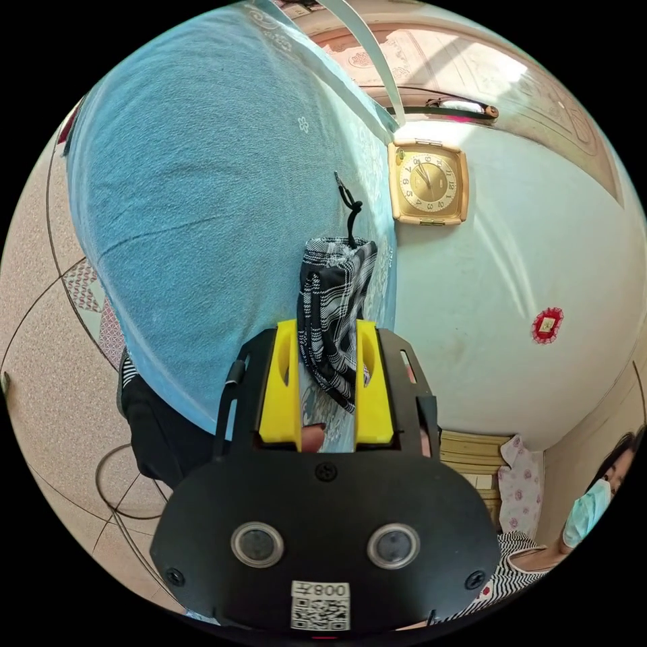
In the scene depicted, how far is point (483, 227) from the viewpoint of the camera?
830 mm

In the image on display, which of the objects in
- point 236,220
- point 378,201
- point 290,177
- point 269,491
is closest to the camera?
point 269,491

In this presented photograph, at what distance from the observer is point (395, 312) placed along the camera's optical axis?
1.452 metres

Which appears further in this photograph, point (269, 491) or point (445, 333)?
point (445, 333)

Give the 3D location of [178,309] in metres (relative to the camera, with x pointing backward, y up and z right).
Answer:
(-0.123, 0.016, -0.118)

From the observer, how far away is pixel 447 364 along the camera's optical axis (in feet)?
4.911

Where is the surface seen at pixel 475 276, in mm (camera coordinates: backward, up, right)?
(-1024, 360, 1000)

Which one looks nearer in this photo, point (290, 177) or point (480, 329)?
point (290, 177)

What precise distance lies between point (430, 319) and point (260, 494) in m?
1.557

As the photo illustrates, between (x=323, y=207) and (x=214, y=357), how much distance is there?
281 millimetres

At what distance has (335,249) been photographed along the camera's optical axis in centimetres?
27.4

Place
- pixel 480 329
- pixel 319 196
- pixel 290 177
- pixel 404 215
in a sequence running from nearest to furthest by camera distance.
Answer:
pixel 290 177 → pixel 319 196 → pixel 404 215 → pixel 480 329

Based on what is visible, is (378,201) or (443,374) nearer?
(378,201)

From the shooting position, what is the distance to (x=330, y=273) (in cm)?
22.3

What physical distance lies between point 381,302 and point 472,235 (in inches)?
31.26

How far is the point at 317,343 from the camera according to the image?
26.3 cm

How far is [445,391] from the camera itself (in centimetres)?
167.3

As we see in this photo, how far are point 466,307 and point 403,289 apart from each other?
497 millimetres

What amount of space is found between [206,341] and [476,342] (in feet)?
5.668

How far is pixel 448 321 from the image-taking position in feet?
4.246

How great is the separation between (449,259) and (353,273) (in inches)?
46.02

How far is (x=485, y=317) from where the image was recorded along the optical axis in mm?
1128

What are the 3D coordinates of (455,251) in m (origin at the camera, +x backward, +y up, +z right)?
(-1.005, 0.505, 0.833)
